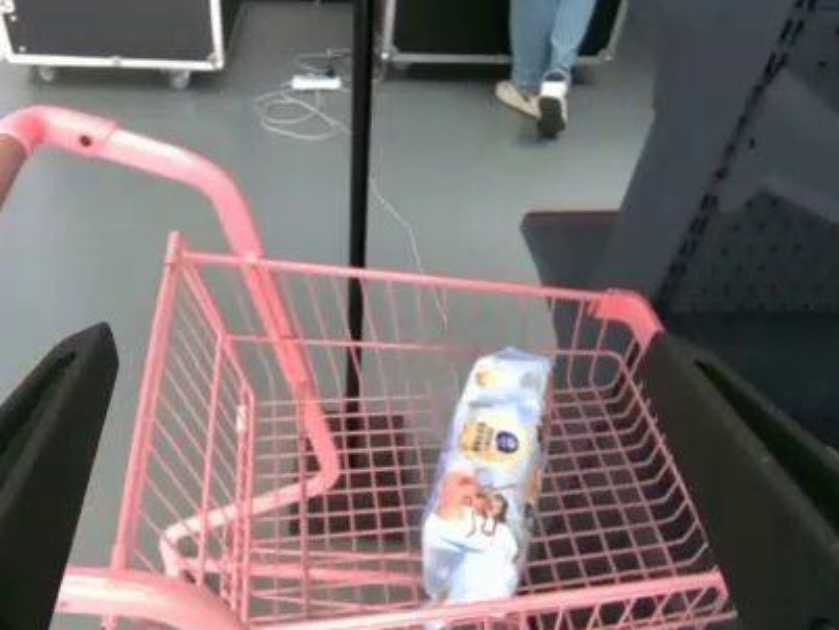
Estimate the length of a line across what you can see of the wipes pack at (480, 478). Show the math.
Actual span ≈ 8.3 cm
Opposite edges: (436, 467), (538, 493)
Span in pixels = √((538 − 436)² + (493 − 467)²) = 105 px
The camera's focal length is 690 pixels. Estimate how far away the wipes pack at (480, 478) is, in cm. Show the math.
Depth = focal length × actual span ÷ span in pixels = 690 × 8.3 ÷ 105 = 54.5 cm
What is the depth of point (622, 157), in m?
2.09
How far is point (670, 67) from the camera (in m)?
0.63
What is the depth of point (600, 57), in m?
2.26
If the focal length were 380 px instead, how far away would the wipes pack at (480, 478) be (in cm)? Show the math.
Depth = focal length × actual span ÷ span in pixels = 380 × 8.3 ÷ 105 = 30.0 cm
